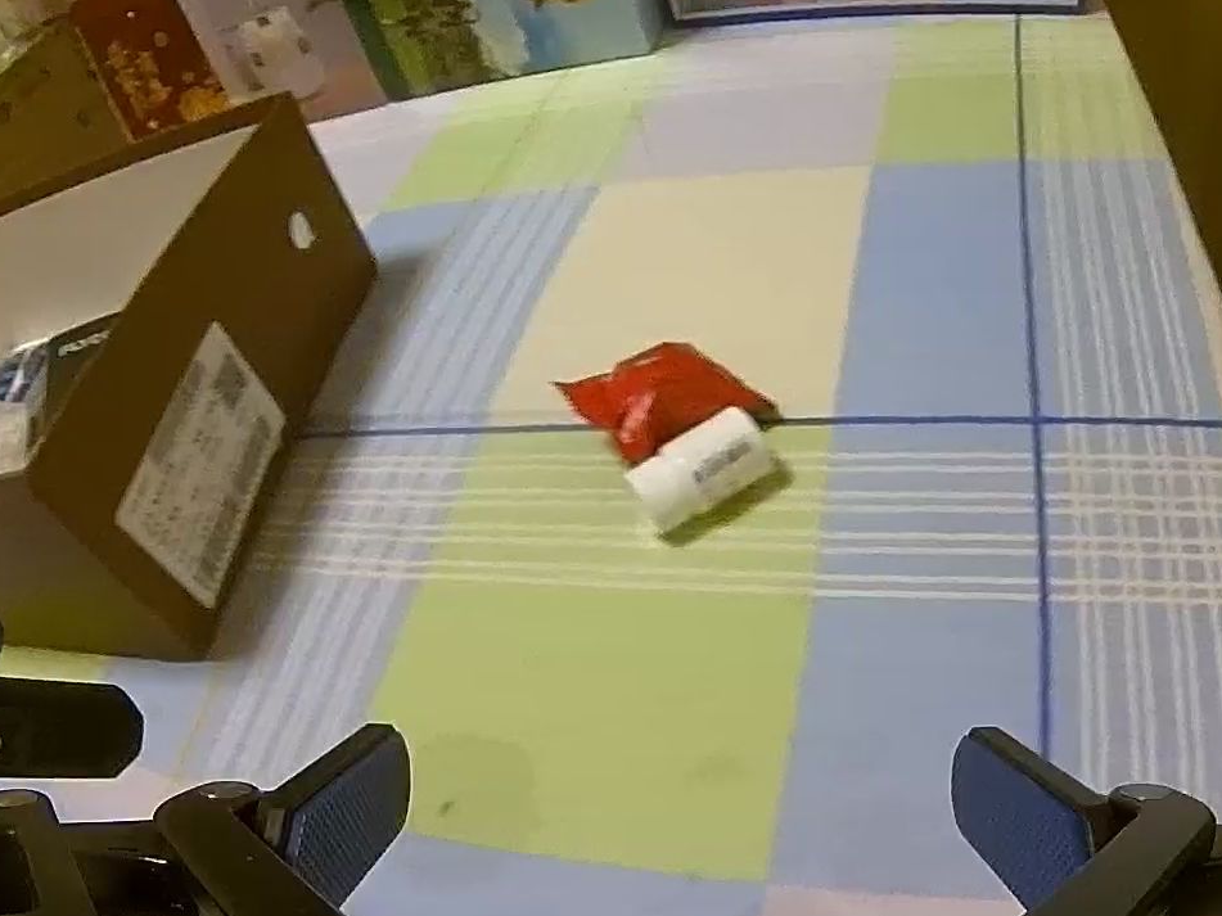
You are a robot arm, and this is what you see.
the small white bottle near (704, 470) long side = 4.9 cm.
true width of the small white bottle near (704, 470) = 2.9 cm.
the brown cardboard box near (168, 442) distance from viewpoint = 33.3 cm.
camera range to the red snack packet near (666, 389) = 34.5 cm.
